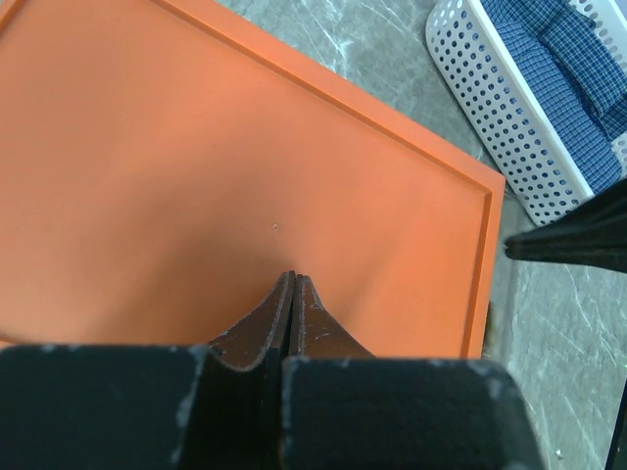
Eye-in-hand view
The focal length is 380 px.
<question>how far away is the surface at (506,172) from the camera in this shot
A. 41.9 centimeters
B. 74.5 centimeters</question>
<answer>A</answer>
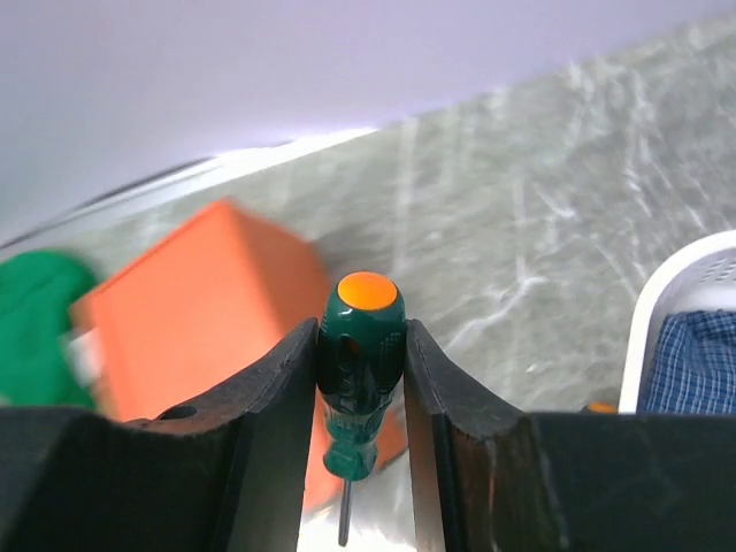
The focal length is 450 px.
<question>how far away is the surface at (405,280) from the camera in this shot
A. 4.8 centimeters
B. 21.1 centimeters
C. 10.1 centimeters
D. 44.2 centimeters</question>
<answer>D</answer>
